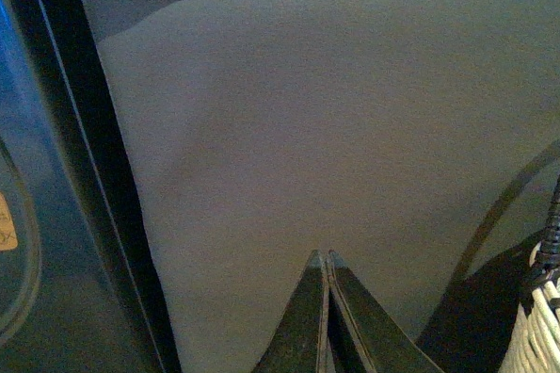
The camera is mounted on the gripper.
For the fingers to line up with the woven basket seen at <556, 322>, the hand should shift 12 centimeters to the right.
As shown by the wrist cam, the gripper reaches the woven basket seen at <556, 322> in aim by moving down.
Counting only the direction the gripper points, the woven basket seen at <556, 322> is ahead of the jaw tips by 5 centimeters.
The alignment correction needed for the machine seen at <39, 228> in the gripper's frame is 21 centimeters to the left and 12 centimeters down.
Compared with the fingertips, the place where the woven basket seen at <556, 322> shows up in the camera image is lower.
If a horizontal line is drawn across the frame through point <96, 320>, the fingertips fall above it.
